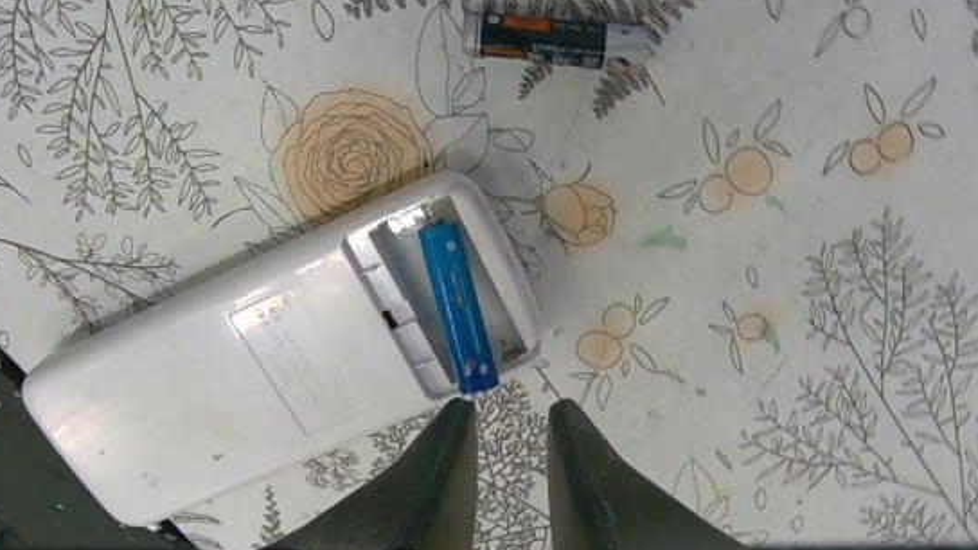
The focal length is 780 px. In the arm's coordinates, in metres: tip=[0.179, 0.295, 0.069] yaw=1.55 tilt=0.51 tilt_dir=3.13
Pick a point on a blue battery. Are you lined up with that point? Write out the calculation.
Blue battery: at (446, 257)
Spot straight below the gripper: (513, 320)
Error right in the picture ~ -0.015 m
Error up in the picture ~ 0.018 m
Picture right, in the arm's axes = (cos(yaw), sin(yaw)) = (cos(1.55), sin(1.55)) = (0.021, 1.000)
Picture up, in the arm's axes = (-sin(yaw), cos(yaw)) = (-1.000, 0.021)
Move = error right * picture right + error up * picture up = -0.015 * (0.021, 1.000) + 0.018 * (-1.000, 0.021) = (-0.018, -0.015) m
Target = tip + move = (0.179, 0.295) + (-0.018, -0.015) = (0.161, 0.280) m
Distance to move = sqrt((-0.018)**2 + (-0.015)**2) = 0.023 m
Lined up (within 0.02 m)? 0.023 >= 0.02, so no
